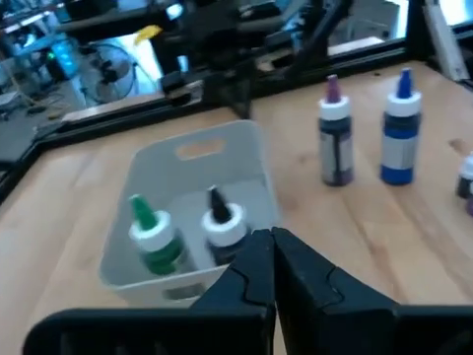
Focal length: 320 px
Q1. Edge to edge, how wide is the purple-capped bottle?
a) 1.0 cm
b) 3.1 cm
c) 1.7 cm
A1. b) 3.1 cm

Q2. Quick question, how long is the purple-capped bottle?
a) 11.7 cm
b) 16.9 cm
A2. a) 11.7 cm

Q3. How much distance separates the camera from the purple-capped bottle?
a) 19.9 cm
b) 51.9 cm
c) 83.8 cm
d) 32.1 cm
A3. d) 32.1 cm

